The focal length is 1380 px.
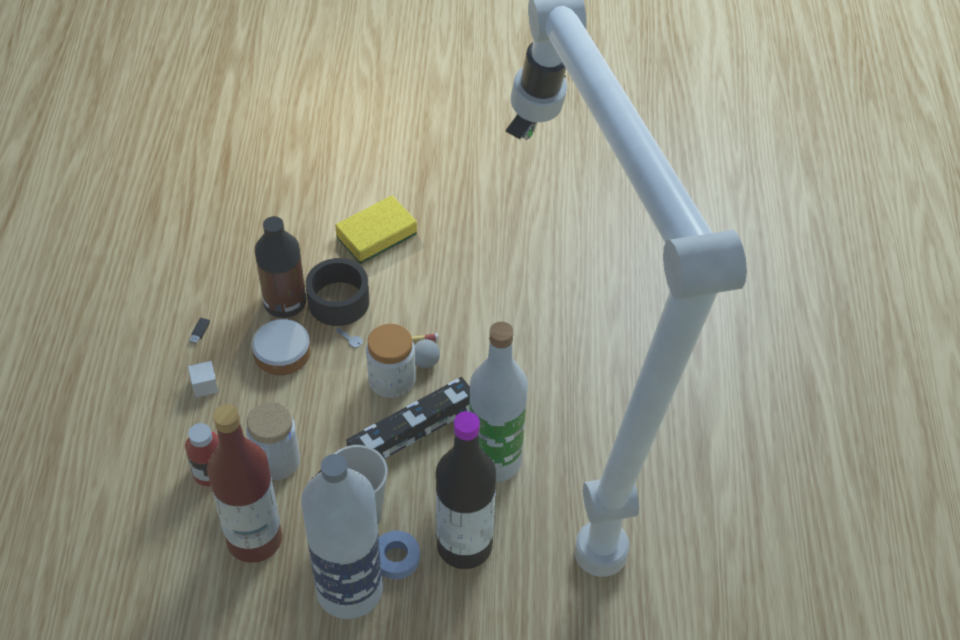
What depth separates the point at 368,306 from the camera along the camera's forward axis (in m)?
2.12

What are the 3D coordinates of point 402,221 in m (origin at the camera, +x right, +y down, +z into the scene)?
(-0.123, -0.156, 2.191)

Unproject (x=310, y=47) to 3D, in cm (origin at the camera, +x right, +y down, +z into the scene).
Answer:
(-30.5, -49.0, 248.4)

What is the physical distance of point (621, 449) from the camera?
1.57 meters

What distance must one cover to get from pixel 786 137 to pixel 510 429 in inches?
33.43

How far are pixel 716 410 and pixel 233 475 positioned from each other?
726 millimetres

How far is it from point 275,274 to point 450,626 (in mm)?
579

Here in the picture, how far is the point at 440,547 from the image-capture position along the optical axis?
1845 mm

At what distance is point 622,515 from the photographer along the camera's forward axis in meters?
1.74

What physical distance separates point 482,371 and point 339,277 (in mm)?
443

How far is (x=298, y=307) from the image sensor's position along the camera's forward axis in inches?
82.86

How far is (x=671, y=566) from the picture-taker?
6.111 ft

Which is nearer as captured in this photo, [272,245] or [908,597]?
[908,597]

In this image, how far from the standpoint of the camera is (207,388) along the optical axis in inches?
79.05

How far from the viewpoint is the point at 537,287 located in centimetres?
215.4

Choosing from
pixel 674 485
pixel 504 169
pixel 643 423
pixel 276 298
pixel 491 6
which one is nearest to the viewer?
pixel 643 423

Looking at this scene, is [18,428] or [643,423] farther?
[18,428]
